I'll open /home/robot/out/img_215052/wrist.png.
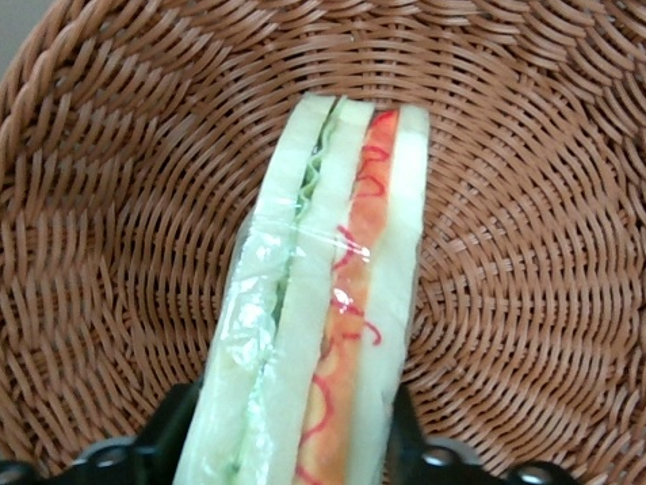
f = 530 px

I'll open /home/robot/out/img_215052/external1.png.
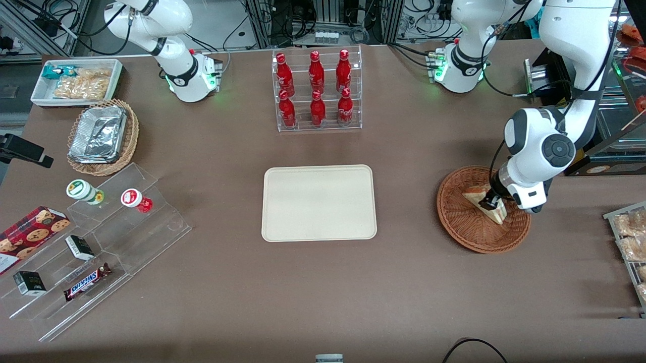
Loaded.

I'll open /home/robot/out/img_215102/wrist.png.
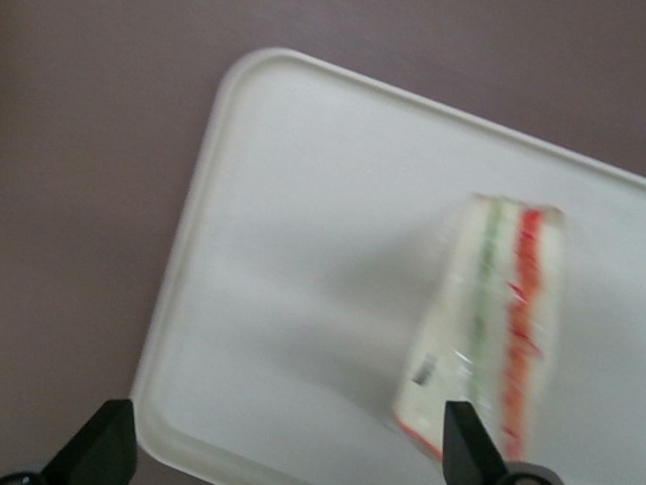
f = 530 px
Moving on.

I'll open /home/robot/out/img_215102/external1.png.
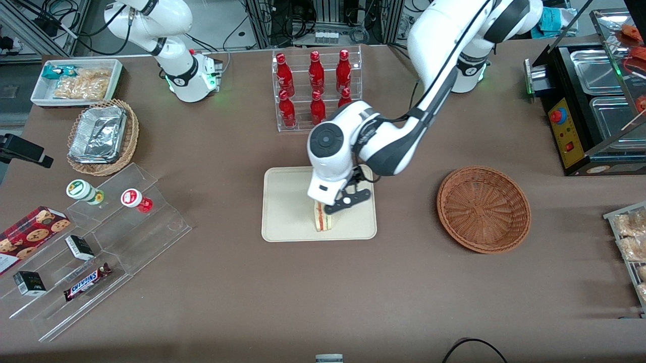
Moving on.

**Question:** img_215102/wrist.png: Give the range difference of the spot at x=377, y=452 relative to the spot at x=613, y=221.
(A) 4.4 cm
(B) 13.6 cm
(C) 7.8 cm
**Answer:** (A)

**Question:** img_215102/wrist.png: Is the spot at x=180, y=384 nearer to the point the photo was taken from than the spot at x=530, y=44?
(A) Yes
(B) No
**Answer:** (B)

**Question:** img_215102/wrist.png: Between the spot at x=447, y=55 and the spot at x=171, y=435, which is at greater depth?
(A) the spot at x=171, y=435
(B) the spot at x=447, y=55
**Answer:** (A)

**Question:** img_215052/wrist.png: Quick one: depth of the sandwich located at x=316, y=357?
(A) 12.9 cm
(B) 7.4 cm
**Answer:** (A)

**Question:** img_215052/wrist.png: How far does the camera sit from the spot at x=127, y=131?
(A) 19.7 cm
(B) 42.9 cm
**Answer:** (A)

